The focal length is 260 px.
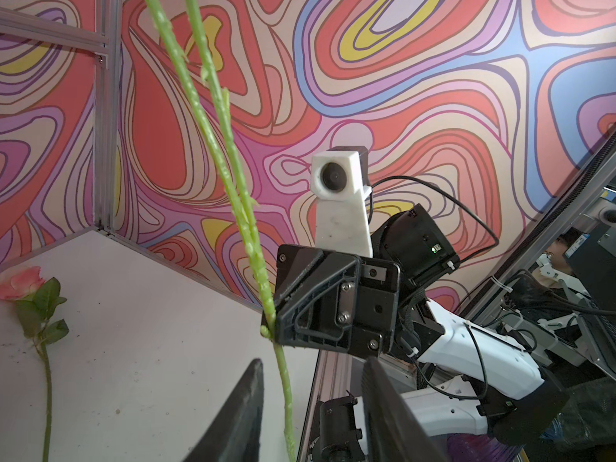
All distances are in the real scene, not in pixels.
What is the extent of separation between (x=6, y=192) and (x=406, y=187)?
84.0 centimetres

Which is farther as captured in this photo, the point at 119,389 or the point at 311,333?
the point at 119,389

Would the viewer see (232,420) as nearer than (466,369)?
Yes

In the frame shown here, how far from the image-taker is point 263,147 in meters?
0.60

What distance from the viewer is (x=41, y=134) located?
1.830ft

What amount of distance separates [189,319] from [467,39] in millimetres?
786

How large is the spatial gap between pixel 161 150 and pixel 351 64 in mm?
502

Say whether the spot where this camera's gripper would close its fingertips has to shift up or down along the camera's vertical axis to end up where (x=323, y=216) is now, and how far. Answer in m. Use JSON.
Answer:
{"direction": "up", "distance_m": 0.061}

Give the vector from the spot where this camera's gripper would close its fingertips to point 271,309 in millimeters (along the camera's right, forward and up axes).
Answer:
(-20, 40, 12)

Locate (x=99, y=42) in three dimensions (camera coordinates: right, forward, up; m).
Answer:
(-0.442, 0.553, 0.374)

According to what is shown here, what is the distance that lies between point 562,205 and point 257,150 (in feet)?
2.10

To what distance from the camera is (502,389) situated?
0.34 meters

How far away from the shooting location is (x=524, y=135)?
483 millimetres

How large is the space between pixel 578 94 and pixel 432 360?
1.691ft

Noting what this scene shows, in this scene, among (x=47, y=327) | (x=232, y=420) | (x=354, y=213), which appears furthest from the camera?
(x=47, y=327)

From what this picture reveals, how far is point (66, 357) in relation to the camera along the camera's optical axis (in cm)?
48.3

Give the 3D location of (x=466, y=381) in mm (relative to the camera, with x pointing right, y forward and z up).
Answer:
(238, 386, -211)

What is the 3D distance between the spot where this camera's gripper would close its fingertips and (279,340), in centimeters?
4.5

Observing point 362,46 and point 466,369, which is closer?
point 466,369

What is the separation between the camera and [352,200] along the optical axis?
7.52 inches

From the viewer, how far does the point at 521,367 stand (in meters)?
0.33

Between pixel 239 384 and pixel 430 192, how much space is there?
1.887 feet

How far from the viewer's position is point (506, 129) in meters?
0.49

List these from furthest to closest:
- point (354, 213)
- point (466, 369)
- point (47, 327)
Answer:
point (47, 327) → point (466, 369) → point (354, 213)

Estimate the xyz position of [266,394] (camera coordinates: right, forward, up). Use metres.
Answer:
(-0.089, 0.563, -0.327)

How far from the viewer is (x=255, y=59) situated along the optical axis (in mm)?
531

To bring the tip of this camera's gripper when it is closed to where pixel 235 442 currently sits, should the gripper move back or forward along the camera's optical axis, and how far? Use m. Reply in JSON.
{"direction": "back", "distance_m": 0.033}
